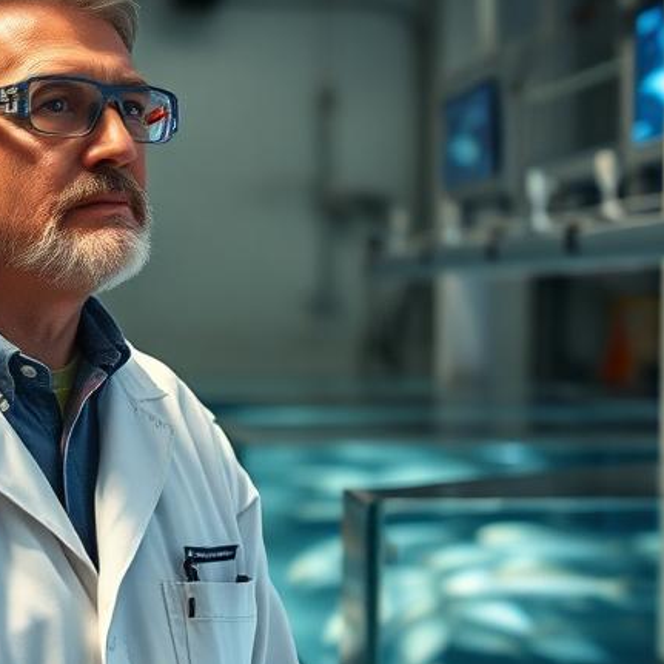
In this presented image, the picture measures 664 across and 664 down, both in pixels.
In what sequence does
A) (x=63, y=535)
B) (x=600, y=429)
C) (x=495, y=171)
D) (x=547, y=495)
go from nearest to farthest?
(x=63, y=535) → (x=547, y=495) → (x=600, y=429) → (x=495, y=171)

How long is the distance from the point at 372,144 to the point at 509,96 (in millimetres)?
3088

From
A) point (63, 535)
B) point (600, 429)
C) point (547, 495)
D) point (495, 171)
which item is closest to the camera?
point (63, 535)

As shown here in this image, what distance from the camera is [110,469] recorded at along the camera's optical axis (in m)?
1.39

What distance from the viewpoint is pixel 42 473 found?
4.38ft

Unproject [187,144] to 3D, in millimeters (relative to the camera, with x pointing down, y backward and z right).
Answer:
(-1088, -9492, -846)

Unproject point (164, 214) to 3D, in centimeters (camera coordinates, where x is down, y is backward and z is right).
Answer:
(-68, -953, -99)

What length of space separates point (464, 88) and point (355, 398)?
149cm

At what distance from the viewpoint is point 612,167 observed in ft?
14.8

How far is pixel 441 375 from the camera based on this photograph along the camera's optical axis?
26.8 feet

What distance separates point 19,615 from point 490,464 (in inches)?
124

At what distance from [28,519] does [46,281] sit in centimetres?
21

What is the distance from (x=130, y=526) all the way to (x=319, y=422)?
3842 mm

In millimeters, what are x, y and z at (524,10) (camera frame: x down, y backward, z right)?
(-1925, -9967, 1155)

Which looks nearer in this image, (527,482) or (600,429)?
(527,482)

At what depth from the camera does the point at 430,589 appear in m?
2.89

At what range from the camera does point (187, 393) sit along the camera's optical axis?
161 centimetres

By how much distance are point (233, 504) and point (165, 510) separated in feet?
0.46

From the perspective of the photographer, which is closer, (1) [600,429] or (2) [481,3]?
(1) [600,429]

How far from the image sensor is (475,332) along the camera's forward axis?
8083 mm

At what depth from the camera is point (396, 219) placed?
790 centimetres

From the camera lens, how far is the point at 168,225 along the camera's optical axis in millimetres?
9450

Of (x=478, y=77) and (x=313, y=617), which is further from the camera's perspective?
(x=478, y=77)
